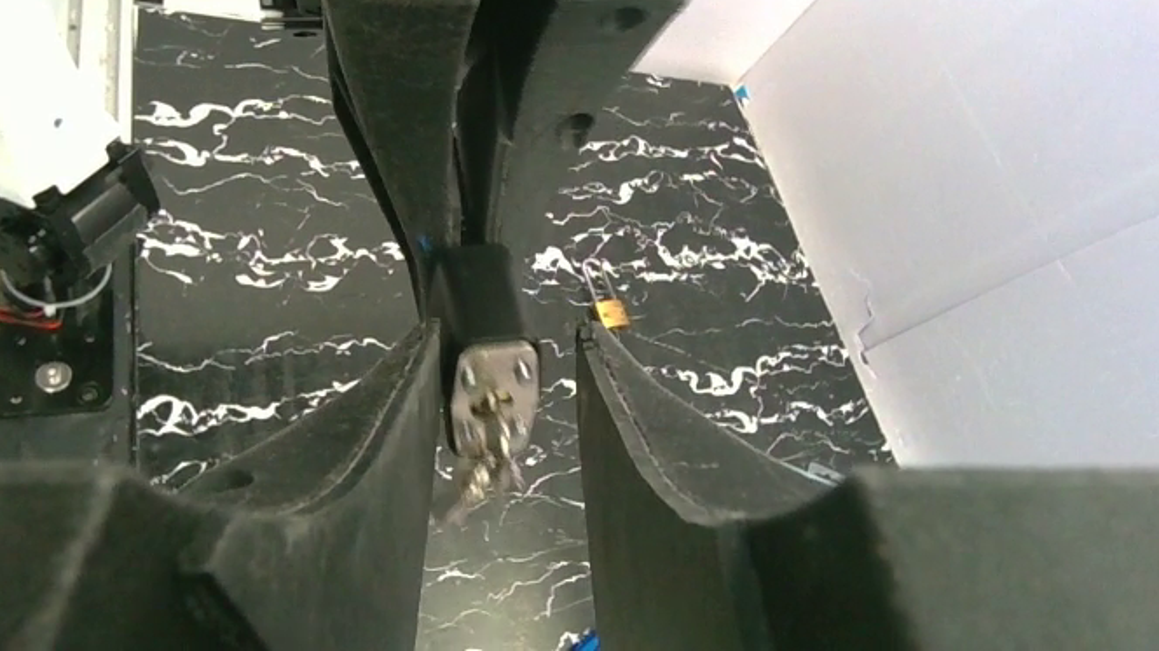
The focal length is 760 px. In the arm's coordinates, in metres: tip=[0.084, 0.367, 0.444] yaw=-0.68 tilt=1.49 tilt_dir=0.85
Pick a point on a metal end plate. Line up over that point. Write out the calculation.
Metal end plate: pixel (493, 386)
Going straight down, the gripper lands at: (508, 336)
Gap right in the image ~ -0.002 m
Gap up in the image ~ -0.010 m
Image right, in the arm's axes = (cos(yaw), sin(yaw)) = (cos(-0.68), sin(-0.68)) = (0.778, -0.629)
Image up, in the arm's axes = (-sin(yaw), cos(yaw)) = (0.629, 0.778)
Move = gap right * image right + gap up * image up = -0.002 * (0.778, -0.629) + (-0.010) * (0.629, 0.778) = (-0.008, -0.007) m
Target = tip + move = (0.084, 0.367) + (-0.008, -0.007) = (0.076, 0.360) m
Distance to move = sqrt((-0.008)**2 + (-0.007)**2) = 0.011 m
Lined up before the move (within 0.02 m)? 0.011 < 0.02, so yes
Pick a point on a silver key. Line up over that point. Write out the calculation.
Silver key: pixel (487, 468)
Going straight down, the gripper lands at: (508, 336)
Gap right in the image ~ 0.000 m
Gap up in the image ~ -0.023 m
Image right, in the arm's axes = (cos(yaw), sin(yaw)) = (cos(-0.68), sin(-0.68)) = (0.778, -0.629)
Image up, in the arm's axes = (-sin(yaw), cos(yaw)) = (0.629, 0.778)
Move = gap right * image right + gap up * image up = 0.000 * (0.778, -0.629) + (-0.023) * (0.629, 0.778) = (-0.014, -0.018) m
Target = tip + move = (0.084, 0.367) + (-0.014, -0.018) = (0.070, 0.349) m
Distance to move = sqrt((-0.014)**2 + (-0.018)**2) = 0.023 m
Lined up before the move (within 0.02 m)? 0.023 >= 0.02, so no
